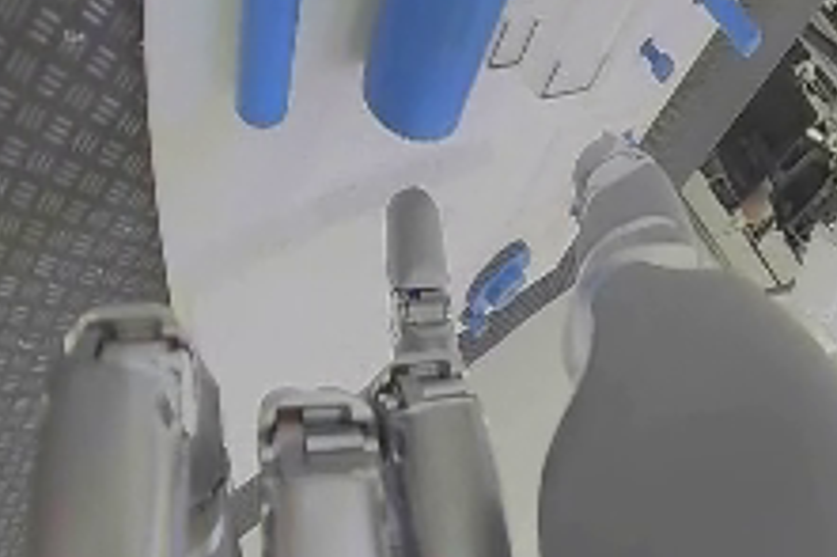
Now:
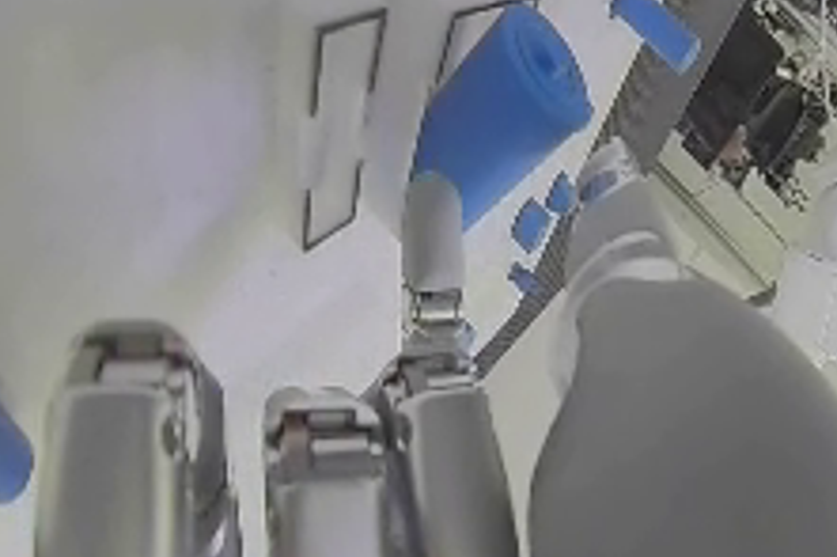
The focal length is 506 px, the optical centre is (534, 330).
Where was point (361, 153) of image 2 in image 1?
[540, 9]
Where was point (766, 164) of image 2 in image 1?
[787, 221]
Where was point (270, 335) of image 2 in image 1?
[420, 142]
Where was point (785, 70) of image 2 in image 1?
[816, 131]
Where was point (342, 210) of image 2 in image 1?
[514, 48]
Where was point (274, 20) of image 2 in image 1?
out of view
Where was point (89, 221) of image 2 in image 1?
out of view
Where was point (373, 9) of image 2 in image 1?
out of view
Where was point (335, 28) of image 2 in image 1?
out of view
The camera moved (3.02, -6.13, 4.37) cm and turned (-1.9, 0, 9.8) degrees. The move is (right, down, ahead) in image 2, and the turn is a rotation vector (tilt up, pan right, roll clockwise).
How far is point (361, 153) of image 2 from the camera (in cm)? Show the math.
Same point in image 1: (540, 9)
Lens distortion: too large to triangulate
Estimated depth ≈ 12.3 cm
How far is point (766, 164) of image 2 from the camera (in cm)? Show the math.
Same point in image 1: (787, 221)
Lens distortion: too large to triangulate
Estimated depth ≈ 164.5 cm
